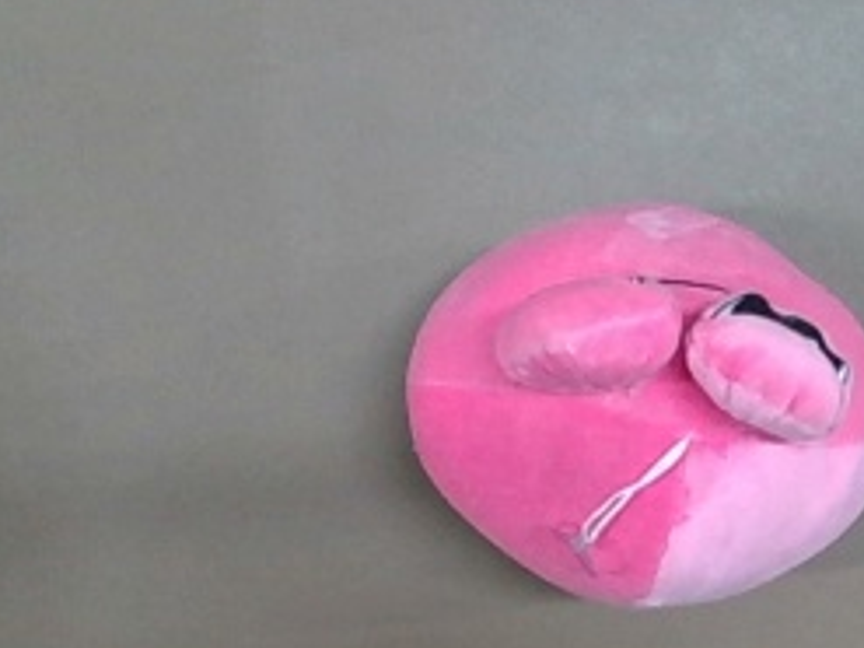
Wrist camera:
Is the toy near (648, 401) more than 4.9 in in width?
Yes.
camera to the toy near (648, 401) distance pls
Approximately 46 cm.
